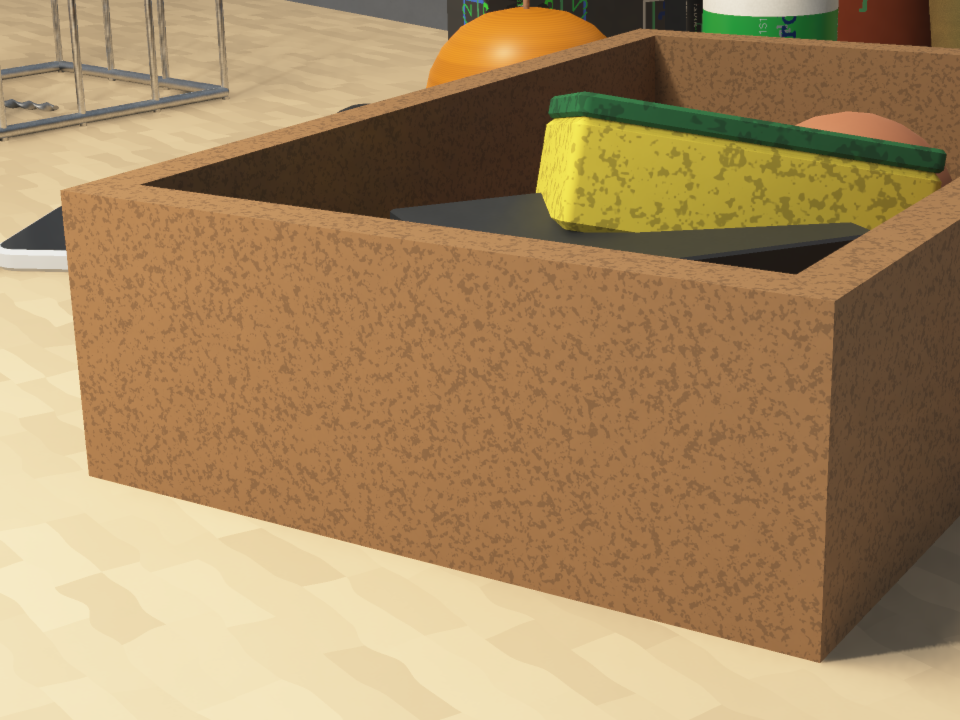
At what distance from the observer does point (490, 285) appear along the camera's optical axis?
37.3 centimetres

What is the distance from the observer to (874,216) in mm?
447

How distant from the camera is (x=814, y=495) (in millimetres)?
345

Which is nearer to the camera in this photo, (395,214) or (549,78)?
(395,214)

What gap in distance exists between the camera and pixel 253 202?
0.42 meters

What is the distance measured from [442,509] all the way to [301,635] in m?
0.04

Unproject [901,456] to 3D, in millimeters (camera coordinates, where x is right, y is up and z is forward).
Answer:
(89, -20, 379)

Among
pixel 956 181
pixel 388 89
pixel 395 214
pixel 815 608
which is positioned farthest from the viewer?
pixel 388 89

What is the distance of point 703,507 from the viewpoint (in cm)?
36.0

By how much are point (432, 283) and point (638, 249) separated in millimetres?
67

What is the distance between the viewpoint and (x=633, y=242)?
0.43 metres

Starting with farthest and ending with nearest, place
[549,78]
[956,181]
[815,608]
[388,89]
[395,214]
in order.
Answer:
1. [388,89]
2. [549,78]
3. [395,214]
4. [956,181]
5. [815,608]

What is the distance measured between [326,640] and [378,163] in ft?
0.63

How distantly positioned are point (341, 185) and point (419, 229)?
0.12 meters

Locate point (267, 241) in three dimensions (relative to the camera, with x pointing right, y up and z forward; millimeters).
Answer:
(-48, 27, 404)

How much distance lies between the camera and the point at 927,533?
40.3 cm

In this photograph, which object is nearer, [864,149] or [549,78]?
[864,149]

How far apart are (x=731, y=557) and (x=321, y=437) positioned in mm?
104

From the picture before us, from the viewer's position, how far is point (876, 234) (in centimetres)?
37.7

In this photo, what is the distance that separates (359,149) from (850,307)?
0.21m

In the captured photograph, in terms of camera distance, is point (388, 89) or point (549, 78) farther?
point (388, 89)

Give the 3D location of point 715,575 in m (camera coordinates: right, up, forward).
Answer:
(0.048, -0.044, 0.363)

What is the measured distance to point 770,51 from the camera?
0.63 metres
